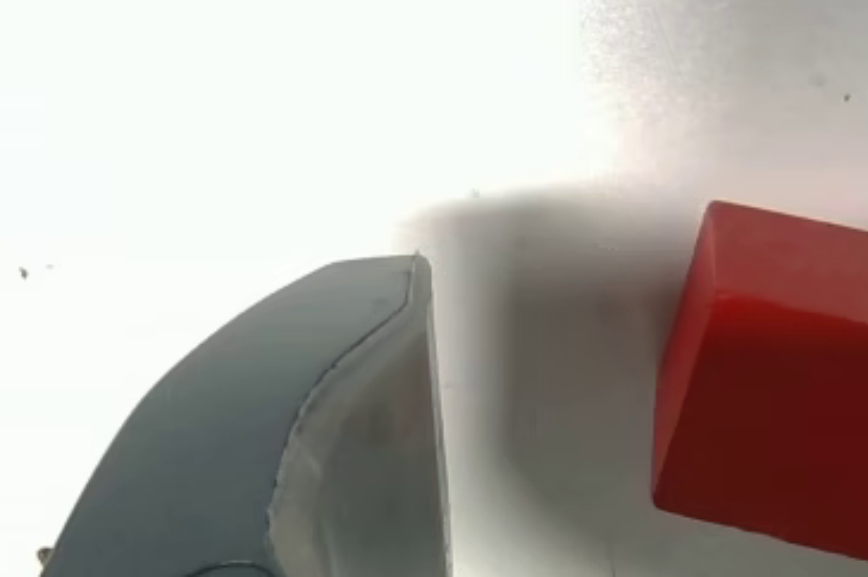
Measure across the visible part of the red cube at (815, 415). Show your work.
True size ≈ 5.3 cm
Opposite edges: (784, 539), (863, 232)
Size in the image = sqrt((863 - 784)^2 + (539 - 232)^2) = 317 px
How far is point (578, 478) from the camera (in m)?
0.199
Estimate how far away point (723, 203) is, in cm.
16.3
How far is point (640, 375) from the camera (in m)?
0.184
